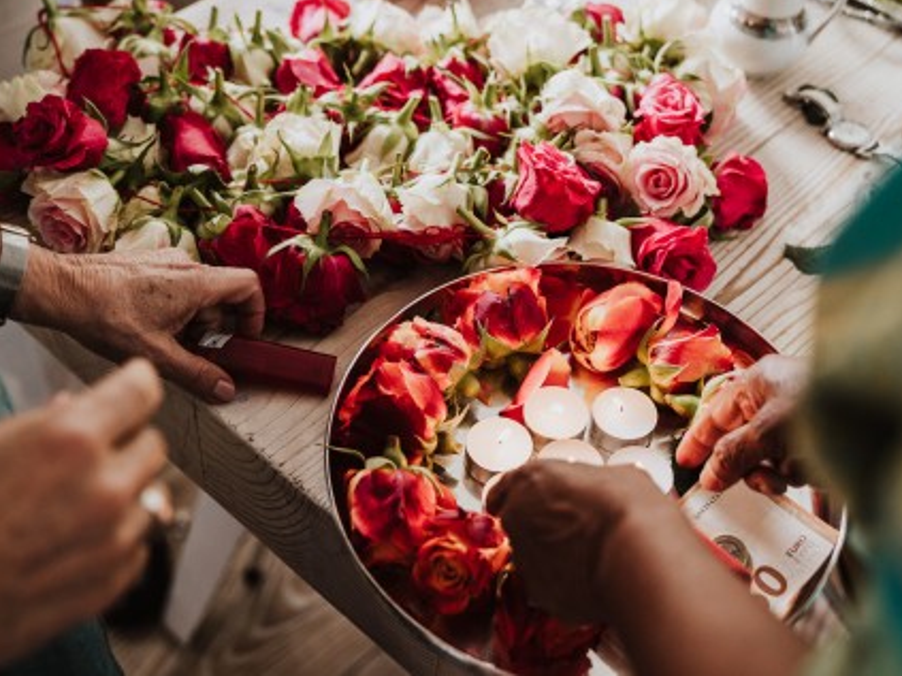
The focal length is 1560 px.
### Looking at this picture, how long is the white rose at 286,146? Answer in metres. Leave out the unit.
0.069

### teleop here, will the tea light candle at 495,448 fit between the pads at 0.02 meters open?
no

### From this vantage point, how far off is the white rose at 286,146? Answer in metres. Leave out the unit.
0.936

